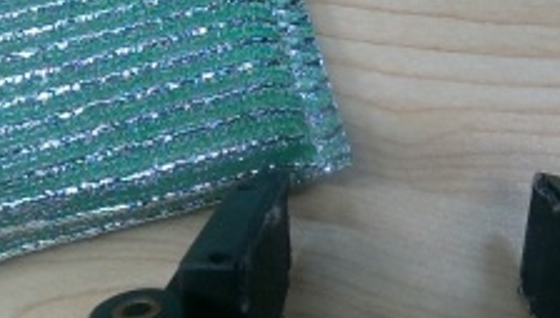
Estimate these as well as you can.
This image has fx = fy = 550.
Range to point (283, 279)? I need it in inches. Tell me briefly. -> Approximately 3.5 in.
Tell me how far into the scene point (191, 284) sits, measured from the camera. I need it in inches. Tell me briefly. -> It's roughly 2.7 in from the lens.
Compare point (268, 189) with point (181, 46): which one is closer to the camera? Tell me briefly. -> The closer one is point (268, 189).
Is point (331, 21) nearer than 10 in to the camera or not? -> Yes
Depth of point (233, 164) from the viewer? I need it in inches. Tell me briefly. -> Approximately 4.5 in.
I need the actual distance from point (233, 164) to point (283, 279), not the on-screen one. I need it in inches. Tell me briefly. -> My estimate is 1.3 in.
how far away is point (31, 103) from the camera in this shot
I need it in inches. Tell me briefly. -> The depth is 5.0 in.
